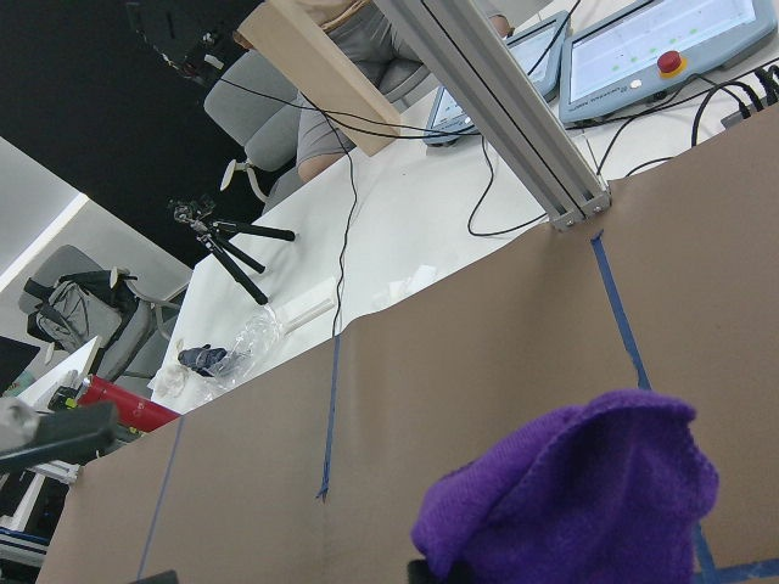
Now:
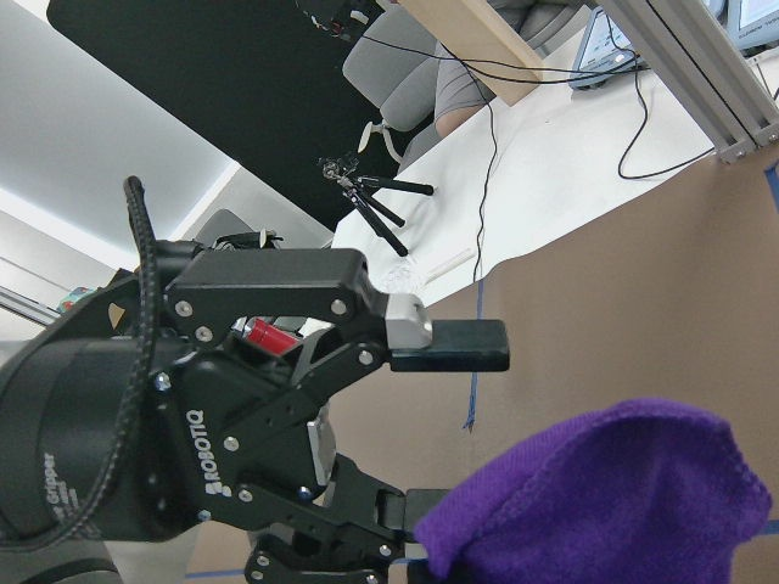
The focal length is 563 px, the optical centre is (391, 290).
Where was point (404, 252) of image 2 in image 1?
[264, 300]
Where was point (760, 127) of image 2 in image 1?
[585, 199]
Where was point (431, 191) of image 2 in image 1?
[292, 237]
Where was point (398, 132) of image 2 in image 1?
[263, 171]
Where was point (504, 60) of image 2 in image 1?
[362, 113]
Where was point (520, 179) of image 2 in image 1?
[379, 230]
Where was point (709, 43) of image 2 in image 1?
[538, 122]
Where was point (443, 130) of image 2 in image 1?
[305, 175]
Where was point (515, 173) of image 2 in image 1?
[374, 223]
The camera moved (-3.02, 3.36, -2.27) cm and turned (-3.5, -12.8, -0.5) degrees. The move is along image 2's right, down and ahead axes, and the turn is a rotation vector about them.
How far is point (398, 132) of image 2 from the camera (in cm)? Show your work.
In image 1: (263, 171)
Lens distortion: small
Without the rotation = (263, 171) rotated by (3.5, 12.8, 0.5) degrees = (391, 137)
Shift in x = 391 − 398 = -7 px, too small to triangulate
Estimated depth ≈ 257.3 cm
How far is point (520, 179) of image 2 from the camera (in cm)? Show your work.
In image 1: (379, 230)
Lens distortion: small
Without the rotation = (379, 230) rotated by (3.5, 12.8, 0.5) degrees = (508, 194)
Shift in y = 194 − 179 = 15 px
Pixels from centre = 194 − 290 = -96 px
Depth = (focal length × move down − pixels from centre × move ahead) ÷ shift = (563 × 3.36 − (-96) × (-2.27)) ÷ 15 = (1891.68 − 217.92) ÷ 15 = 1673.76 ÷ 15 = 111.6 cm
